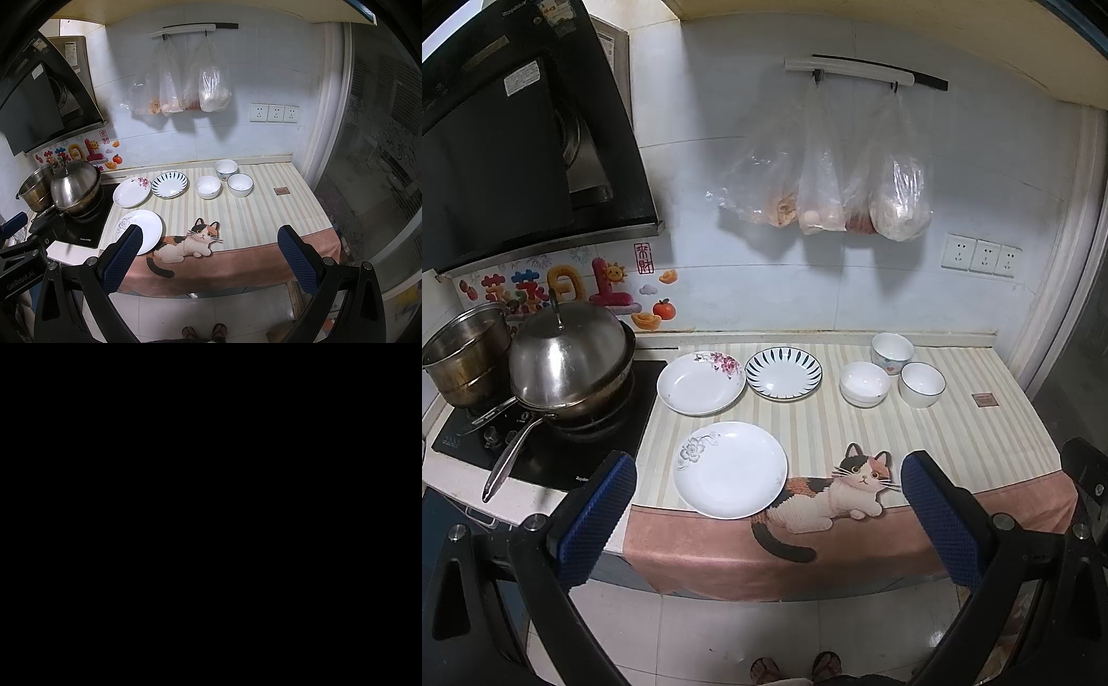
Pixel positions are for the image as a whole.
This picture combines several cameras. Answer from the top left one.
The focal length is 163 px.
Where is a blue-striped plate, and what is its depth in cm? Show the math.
Pixel: (170, 184)
Opposite edges: (152, 191), (187, 178)
Size in the image = √((187 - 152)² + (191 - 178)²) = 37 px
True size ≈ 17.7 cm
Distance = focal length · true size / size in the image = 163 · 17.7 / 37 = 78.0 cm
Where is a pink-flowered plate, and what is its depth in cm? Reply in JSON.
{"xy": [132, 196], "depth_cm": 69.9}
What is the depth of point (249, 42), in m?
0.450
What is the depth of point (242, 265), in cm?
45.6
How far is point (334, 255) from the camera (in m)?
0.458
